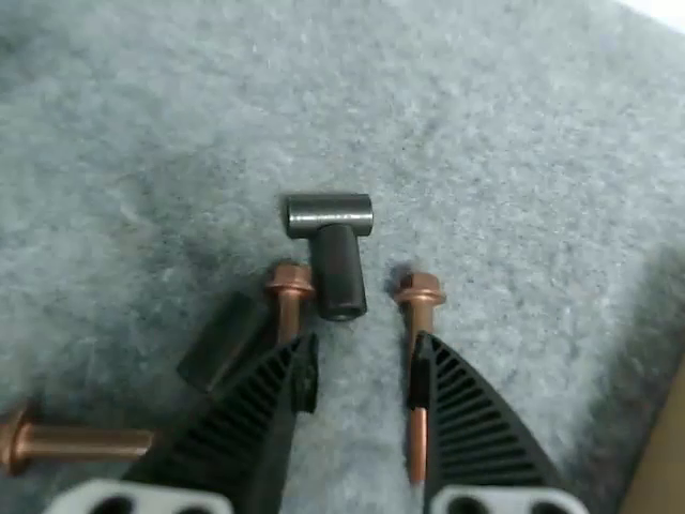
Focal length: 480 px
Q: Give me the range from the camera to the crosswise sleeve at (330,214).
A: 19.3 centimeters.
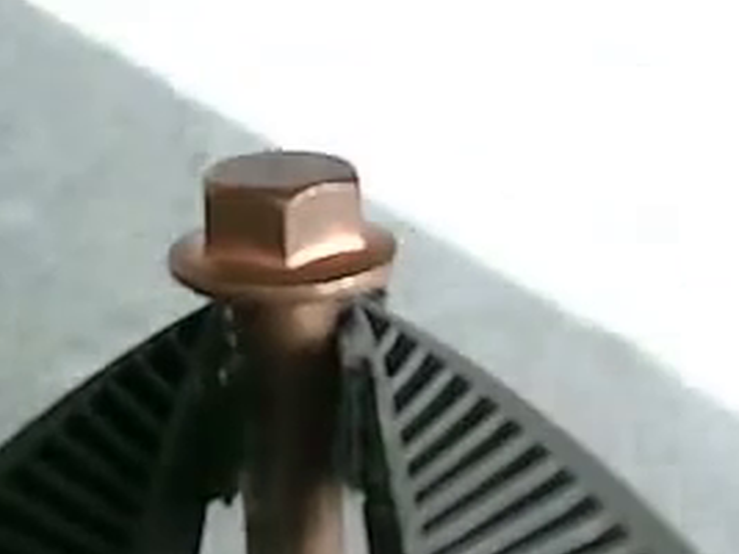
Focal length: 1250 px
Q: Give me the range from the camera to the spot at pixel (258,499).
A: 11.8 centimeters.
